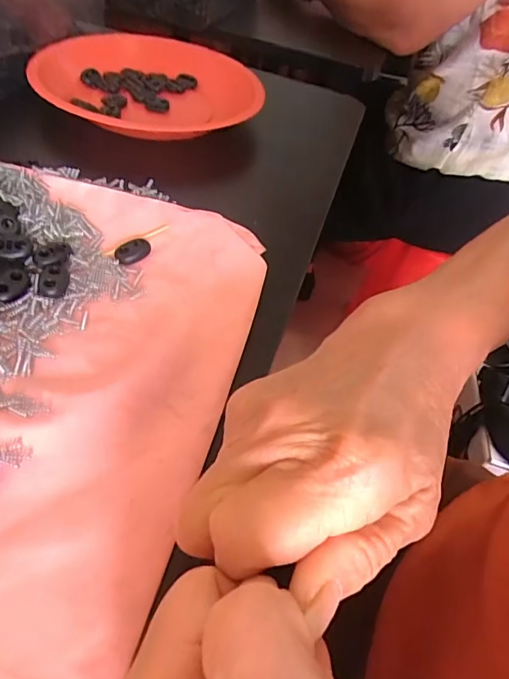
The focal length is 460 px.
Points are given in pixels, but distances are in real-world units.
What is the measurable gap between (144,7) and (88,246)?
43.0cm

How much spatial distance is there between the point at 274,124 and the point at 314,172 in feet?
0.33

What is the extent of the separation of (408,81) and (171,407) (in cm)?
75.7

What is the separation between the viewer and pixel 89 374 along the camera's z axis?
21.9 centimetres

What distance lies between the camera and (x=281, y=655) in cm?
9.0

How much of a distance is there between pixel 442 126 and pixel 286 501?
0.72 m

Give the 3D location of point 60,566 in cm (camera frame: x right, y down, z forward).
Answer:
(-7.0, 8.2, 16.7)

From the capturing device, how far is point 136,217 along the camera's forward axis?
0.979ft

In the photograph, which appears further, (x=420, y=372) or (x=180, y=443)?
(x=180, y=443)

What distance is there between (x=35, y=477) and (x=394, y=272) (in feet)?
2.78

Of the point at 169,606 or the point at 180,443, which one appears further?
the point at 180,443

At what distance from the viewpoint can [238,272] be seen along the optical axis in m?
0.27

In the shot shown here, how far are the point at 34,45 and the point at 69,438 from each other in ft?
1.20

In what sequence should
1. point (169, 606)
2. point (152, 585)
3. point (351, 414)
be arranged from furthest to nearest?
point (152, 585), point (351, 414), point (169, 606)

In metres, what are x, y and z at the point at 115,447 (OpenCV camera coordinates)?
(-0.059, 0.046, 0.196)

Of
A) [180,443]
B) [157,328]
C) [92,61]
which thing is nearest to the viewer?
[180,443]

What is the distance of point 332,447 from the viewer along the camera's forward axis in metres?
0.13

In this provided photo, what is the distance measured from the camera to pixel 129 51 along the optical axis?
1.449 feet

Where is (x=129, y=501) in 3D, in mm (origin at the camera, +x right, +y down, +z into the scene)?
(-50, 64, 184)

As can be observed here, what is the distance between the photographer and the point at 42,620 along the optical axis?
0.508 feet

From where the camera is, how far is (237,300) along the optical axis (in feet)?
0.86

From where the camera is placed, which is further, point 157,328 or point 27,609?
point 157,328

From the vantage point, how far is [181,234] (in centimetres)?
28.9
